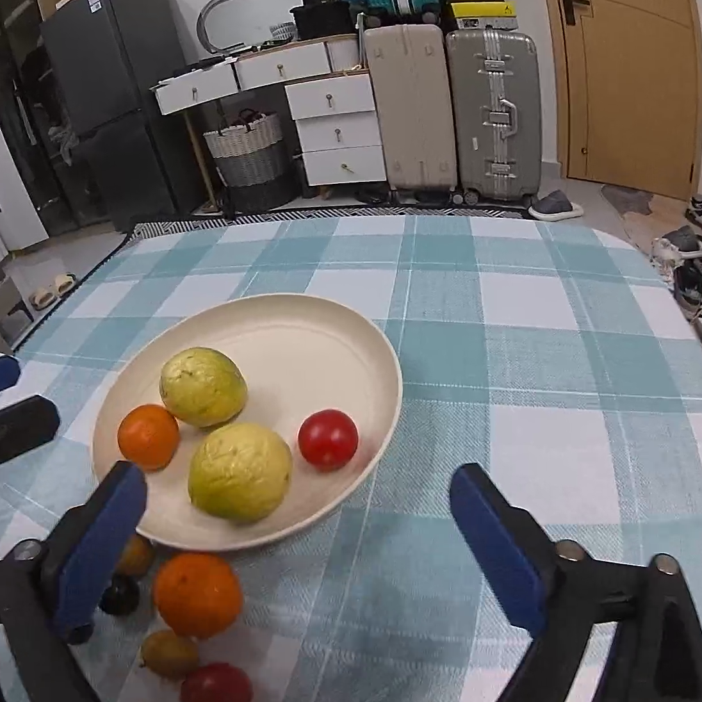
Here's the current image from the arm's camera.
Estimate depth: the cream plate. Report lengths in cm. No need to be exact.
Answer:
27
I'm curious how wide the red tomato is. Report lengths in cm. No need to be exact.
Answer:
3
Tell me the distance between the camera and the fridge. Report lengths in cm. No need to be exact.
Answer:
149
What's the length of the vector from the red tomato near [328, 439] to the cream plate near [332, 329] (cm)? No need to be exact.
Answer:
11
